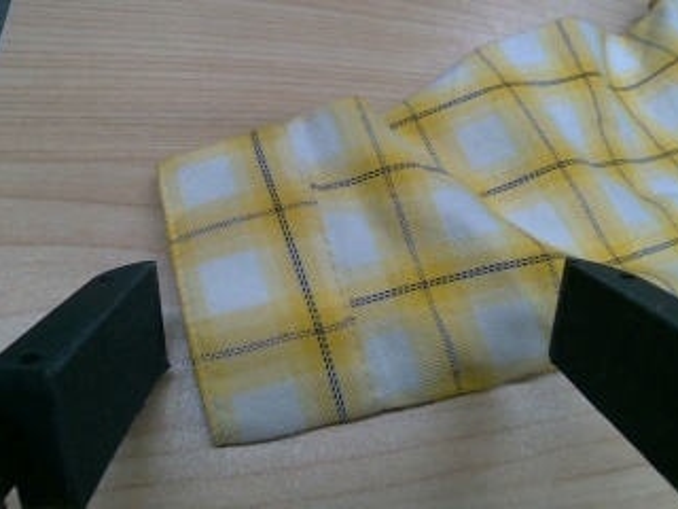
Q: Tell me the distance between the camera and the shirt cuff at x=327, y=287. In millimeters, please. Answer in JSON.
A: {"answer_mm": 102}
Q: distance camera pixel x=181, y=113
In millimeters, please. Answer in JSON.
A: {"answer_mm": 133}
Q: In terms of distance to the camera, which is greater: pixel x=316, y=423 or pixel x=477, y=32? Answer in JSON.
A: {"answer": "pixel x=477, y=32"}
